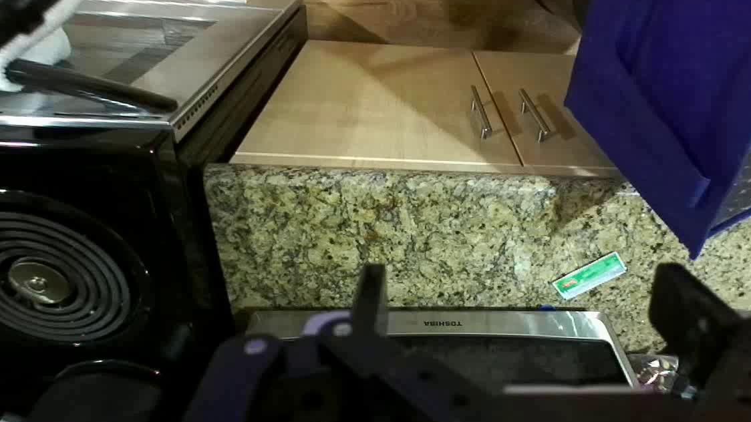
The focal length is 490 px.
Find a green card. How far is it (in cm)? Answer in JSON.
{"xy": [589, 275], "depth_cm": 67.9}
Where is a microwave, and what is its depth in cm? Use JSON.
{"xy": [495, 358], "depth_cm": 61.1}
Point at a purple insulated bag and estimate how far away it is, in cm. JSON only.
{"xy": [667, 101], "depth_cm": 49.4}
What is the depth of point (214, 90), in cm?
63.2
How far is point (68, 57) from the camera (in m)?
0.658
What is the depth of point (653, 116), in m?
0.496
